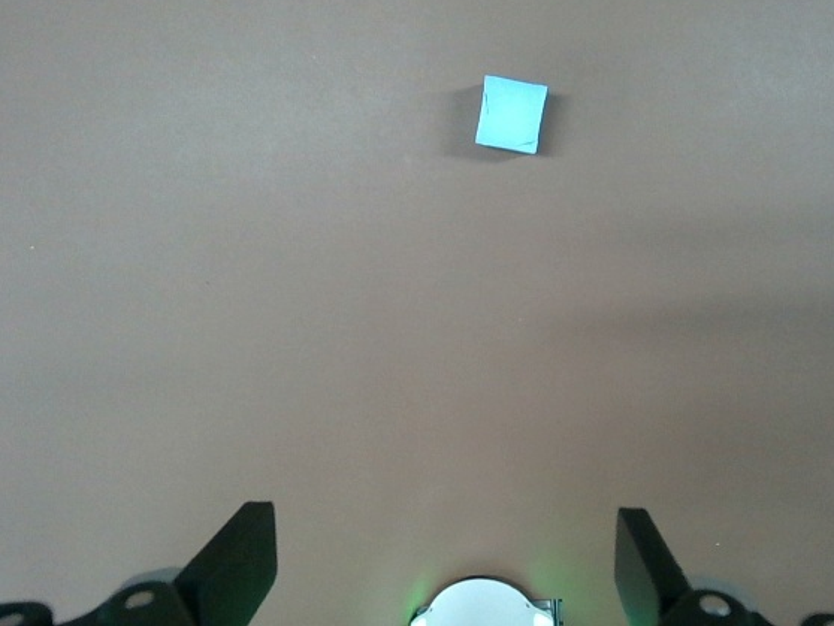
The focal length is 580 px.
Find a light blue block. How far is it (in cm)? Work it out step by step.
Position in the image: (513, 105)
Opposite edges: (505, 148), (516, 81)
Apparent size = √((516 - 505)² + (148 - 81)²) = 68 px
Actual size ≈ 6.0 cm
Distance from the camera = focal length · actual size / apparent size = 580 · 6.0 / 68 = 51.2 cm
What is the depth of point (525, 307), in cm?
64.8
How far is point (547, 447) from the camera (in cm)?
69.2
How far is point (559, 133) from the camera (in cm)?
59.9
